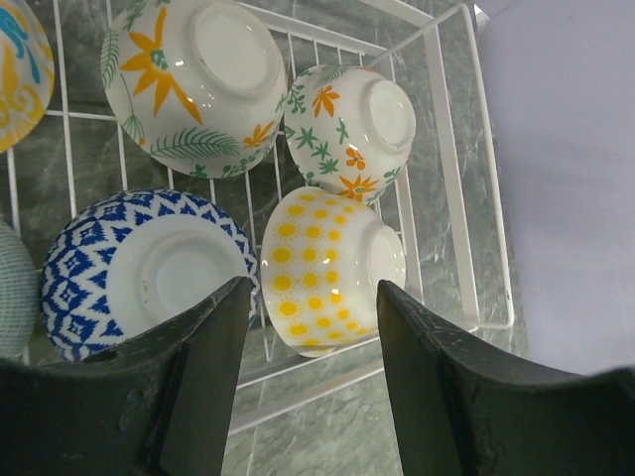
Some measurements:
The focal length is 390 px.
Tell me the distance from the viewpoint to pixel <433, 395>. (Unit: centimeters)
roughly 8.5 centimeters

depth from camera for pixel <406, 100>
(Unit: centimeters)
roughly 29.9 centimeters

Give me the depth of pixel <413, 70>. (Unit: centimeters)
roughly 48.0 centimeters

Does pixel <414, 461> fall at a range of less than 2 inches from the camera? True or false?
false

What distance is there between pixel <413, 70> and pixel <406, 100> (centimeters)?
roughly 21.4 centimeters

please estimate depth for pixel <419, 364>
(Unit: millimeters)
roughly 97 millimeters

